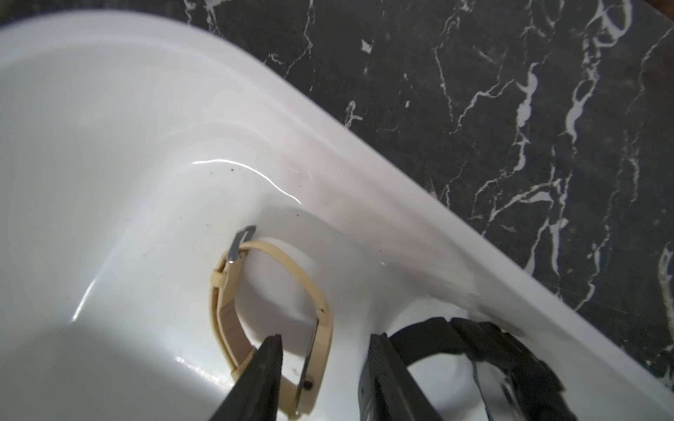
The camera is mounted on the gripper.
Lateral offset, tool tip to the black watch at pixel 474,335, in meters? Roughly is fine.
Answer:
0.06 meters right
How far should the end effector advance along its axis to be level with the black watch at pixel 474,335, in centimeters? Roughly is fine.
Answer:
1 centimeter
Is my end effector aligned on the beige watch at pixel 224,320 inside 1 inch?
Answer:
No
